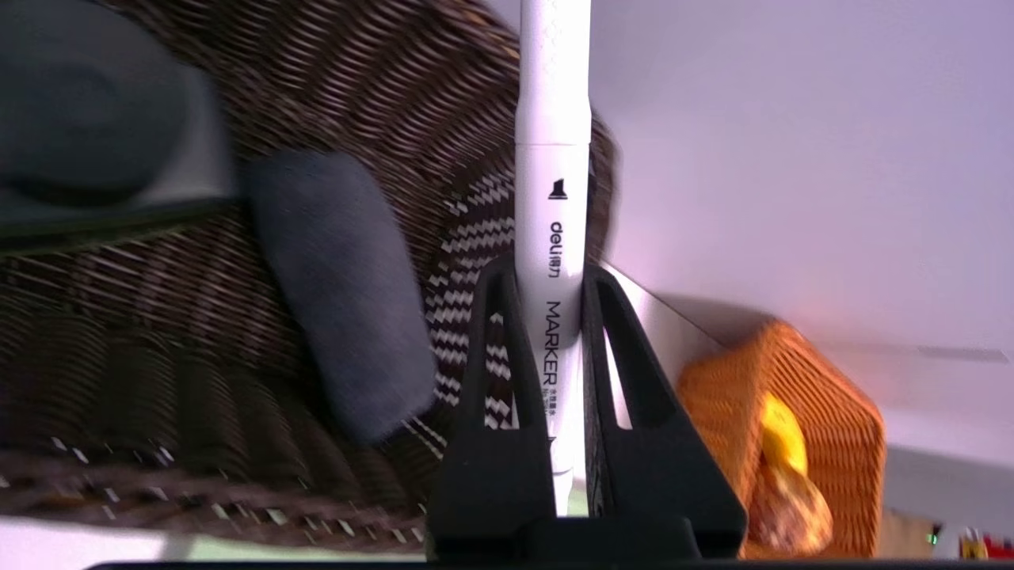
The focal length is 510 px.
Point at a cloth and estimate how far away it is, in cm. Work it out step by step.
Location: (333, 244)
Endpoints: (292, 150), (408, 418)
Apparent size = sqrt((408 - 292)**2 + (418 - 150)**2) = 292 px
Actual size ~ 12.0 cm
Distance = focal length * actual size / apparent size = 510 * 12.0 / 292 = 21.0 cm
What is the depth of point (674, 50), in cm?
19.8
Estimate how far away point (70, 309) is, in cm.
19.2
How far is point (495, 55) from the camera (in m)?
0.209
